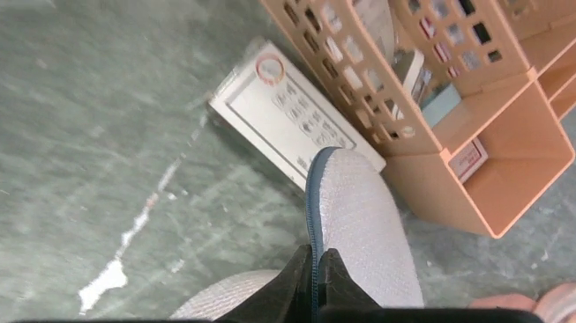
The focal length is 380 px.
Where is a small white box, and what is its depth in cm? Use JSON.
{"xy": [268, 101], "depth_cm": 23.5}
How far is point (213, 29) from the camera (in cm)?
25.3
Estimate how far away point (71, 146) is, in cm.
23.3
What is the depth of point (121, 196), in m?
0.245
